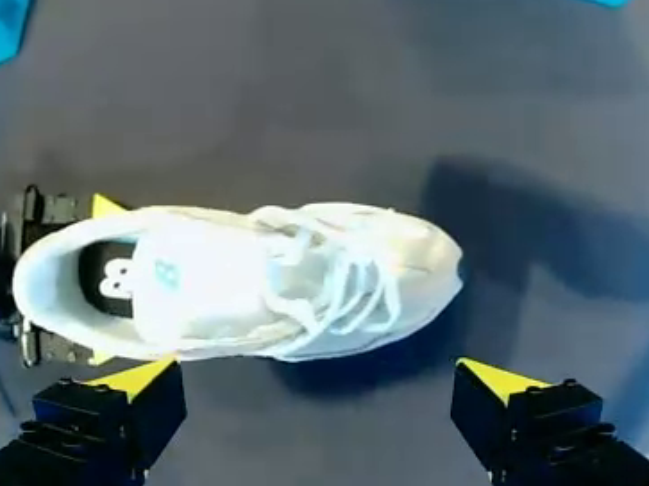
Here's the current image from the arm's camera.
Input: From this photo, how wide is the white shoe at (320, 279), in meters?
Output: approx. 0.074 m
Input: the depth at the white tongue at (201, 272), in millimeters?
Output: approx. 187 mm
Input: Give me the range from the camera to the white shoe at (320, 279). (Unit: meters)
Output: approx. 0.199 m
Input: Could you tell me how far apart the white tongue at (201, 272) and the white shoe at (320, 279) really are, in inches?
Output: approx. 2.5 in
